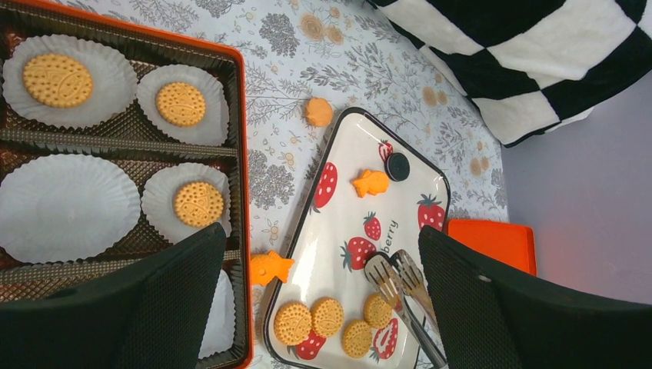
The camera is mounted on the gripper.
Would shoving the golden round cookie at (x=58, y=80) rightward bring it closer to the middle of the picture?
Yes.
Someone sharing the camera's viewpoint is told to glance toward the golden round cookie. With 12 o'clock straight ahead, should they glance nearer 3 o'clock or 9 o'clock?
9 o'clock.
